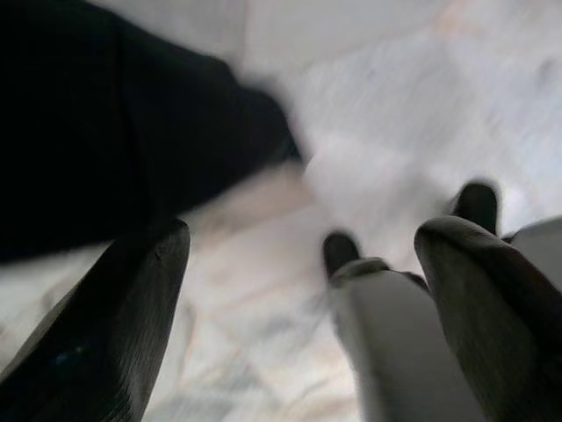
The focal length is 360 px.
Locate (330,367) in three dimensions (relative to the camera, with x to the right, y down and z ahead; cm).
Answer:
(8.4, 28.5, 65.2)

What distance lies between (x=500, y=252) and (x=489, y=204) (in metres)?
0.60

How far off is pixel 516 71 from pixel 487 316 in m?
0.68

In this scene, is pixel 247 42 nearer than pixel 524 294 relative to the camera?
No

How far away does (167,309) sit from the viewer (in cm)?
8.6

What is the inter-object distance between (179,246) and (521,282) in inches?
3.04

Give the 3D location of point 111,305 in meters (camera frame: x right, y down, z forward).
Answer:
(-0.029, 0.016, 0.061)

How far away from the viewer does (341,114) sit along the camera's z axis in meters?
0.61

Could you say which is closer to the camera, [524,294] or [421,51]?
[524,294]

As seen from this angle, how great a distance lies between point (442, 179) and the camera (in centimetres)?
61.3

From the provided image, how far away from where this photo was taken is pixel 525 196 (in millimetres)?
614

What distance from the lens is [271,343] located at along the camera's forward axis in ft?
2.14

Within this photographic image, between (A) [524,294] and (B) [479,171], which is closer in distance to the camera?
(A) [524,294]

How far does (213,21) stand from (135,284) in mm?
641

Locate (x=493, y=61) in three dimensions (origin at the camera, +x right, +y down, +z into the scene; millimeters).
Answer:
(348, -252, 593)

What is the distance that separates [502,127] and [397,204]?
0.22 metres

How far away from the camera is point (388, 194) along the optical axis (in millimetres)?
618

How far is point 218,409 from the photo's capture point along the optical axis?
67.5 cm

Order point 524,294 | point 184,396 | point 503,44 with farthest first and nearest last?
point 184,396
point 503,44
point 524,294

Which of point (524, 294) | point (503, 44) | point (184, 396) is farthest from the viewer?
point (184, 396)

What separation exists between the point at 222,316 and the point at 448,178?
46.7 cm

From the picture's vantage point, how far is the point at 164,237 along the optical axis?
8.4 centimetres

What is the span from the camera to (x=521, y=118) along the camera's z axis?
0.60 meters
